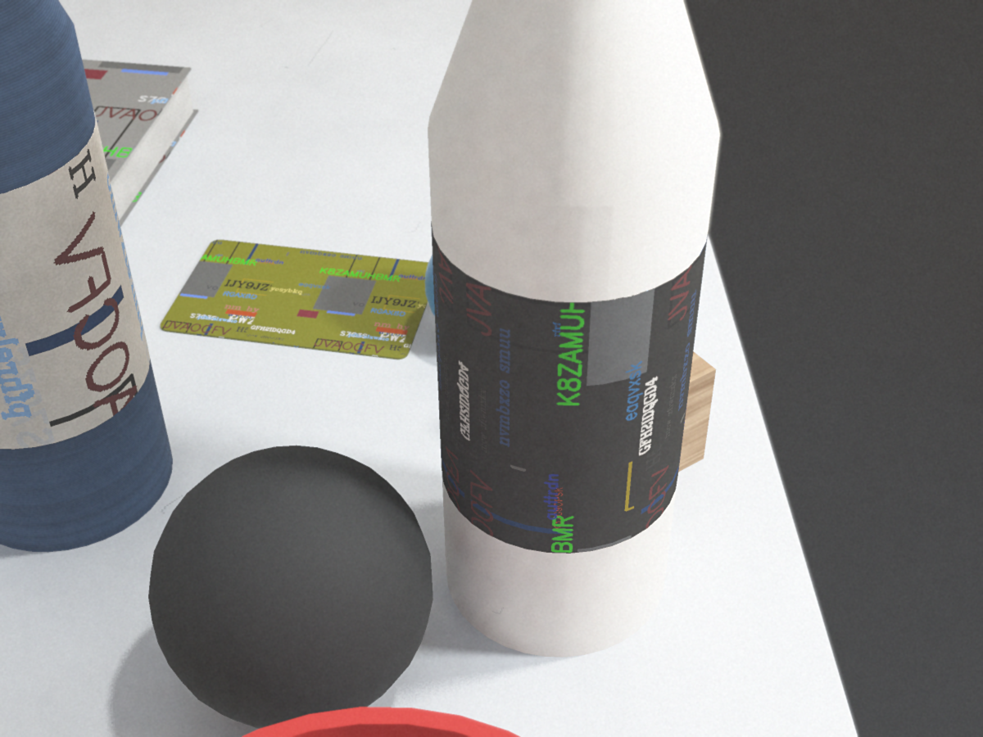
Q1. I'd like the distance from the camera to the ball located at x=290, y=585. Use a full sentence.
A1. Measured from the camera, the ball located at x=290, y=585 is 279 millimetres away.

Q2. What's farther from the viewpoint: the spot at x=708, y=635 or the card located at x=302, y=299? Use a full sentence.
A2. Out of the spot at x=708, y=635 and the card located at x=302, y=299, the one further from the camera is the card located at x=302, y=299.

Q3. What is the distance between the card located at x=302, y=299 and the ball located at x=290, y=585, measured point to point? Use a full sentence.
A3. The estimated distance from the ball located at x=290, y=585 to the card located at x=302, y=299 is 187 millimetres.

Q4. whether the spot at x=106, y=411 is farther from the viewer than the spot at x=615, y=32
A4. yes

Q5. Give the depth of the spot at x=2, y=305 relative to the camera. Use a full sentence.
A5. From where the picture was taken, the spot at x=2, y=305 is about 310 millimetres away.

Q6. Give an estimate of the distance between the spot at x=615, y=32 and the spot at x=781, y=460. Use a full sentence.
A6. The spot at x=615, y=32 and the spot at x=781, y=460 are 1260 millimetres apart.

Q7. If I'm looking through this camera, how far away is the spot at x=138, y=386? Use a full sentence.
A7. The spot at x=138, y=386 has a depth from the camera of 355 millimetres.

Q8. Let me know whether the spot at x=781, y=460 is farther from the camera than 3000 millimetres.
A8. no

